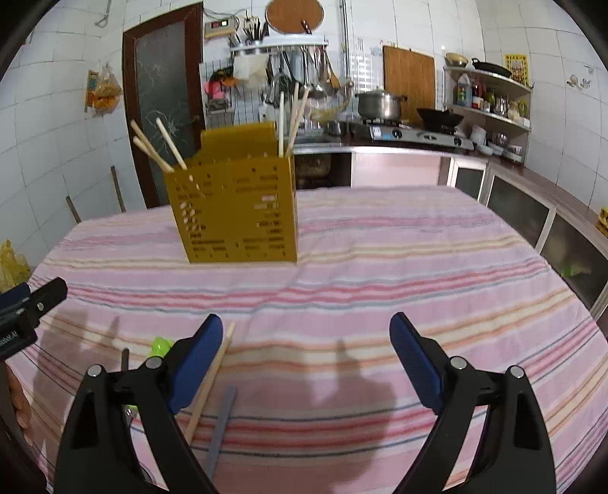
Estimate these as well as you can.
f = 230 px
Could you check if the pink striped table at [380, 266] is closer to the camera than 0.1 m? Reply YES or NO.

NO

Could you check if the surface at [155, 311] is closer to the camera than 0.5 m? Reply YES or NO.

YES

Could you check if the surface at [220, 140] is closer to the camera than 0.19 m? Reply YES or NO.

NO

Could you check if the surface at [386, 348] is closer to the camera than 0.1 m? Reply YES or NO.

NO

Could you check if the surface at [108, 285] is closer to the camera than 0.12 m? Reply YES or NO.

NO

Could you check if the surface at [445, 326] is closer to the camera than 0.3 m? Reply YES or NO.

YES

